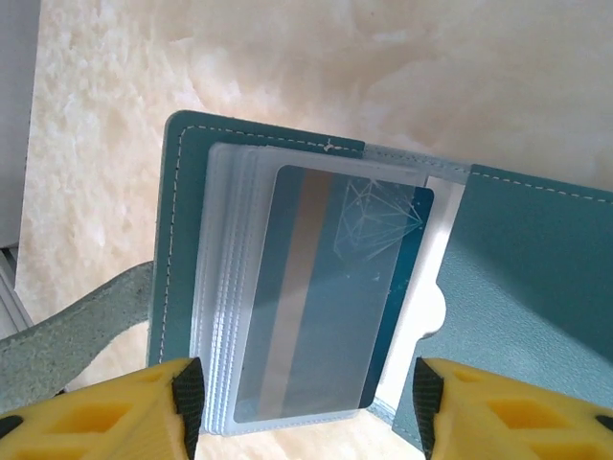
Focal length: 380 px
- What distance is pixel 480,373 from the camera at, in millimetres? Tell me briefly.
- The camera sees pixel 480,373 at a depth of 79 mm.
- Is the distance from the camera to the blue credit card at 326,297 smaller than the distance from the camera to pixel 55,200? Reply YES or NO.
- YES.
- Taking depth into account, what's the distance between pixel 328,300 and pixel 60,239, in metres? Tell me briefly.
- The 3D distance between pixel 328,300 and pixel 60,239 comes to 0.323 m.
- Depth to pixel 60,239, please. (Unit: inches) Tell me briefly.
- The estimated depth of pixel 60,239 from the camera is 13.5 in.
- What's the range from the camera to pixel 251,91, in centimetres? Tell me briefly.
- The z-distance from the camera to pixel 251,91 is 18.1 cm.
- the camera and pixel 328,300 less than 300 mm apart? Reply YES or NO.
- YES.
